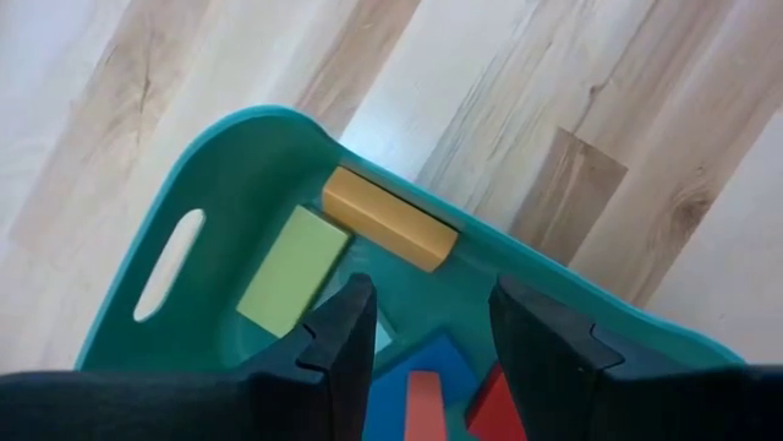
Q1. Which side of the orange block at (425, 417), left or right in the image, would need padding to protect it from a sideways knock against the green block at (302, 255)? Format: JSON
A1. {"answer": "left"}

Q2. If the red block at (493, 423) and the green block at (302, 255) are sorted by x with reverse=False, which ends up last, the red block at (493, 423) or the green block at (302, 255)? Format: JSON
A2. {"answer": "the red block"}

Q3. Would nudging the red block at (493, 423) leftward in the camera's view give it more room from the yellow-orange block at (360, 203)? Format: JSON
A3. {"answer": "no"}

